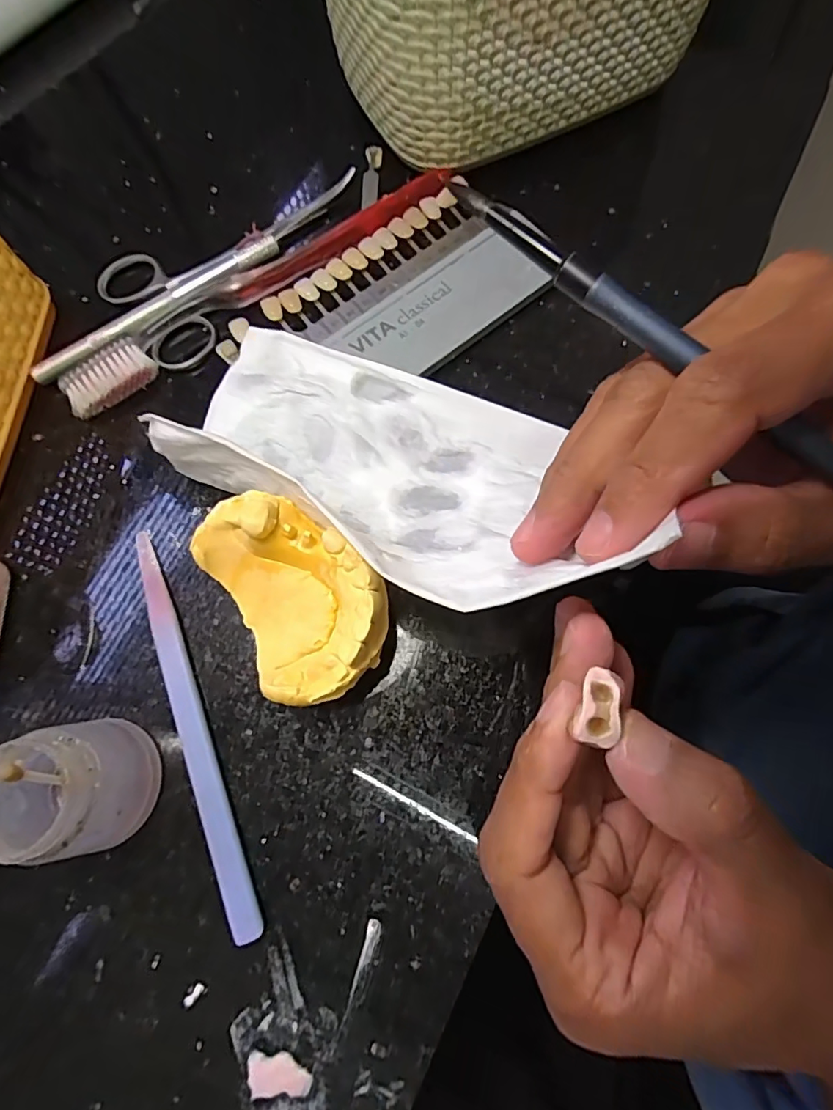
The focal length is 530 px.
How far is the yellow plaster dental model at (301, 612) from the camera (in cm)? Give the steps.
Opposite edges: (239, 495), (342, 696)
True size ≈ 7.5 cm
Size in pixels = √((342 − 239)² + (696 − 495)²) = 226 px
Depth = focal length × true size / size in pixels = 530 × 7.5 / 226 = 17.6 cm
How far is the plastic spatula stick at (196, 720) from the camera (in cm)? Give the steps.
Opposite edges: (141, 532), (251, 944)
True size ≈ 14.3 cm
Size in pixels = √((251 − 141)² + (944 − 532)²) = 426 px
Depth = focal length × true size / size in pixels = 530 × 14.3 / 426 = 17.8 cm
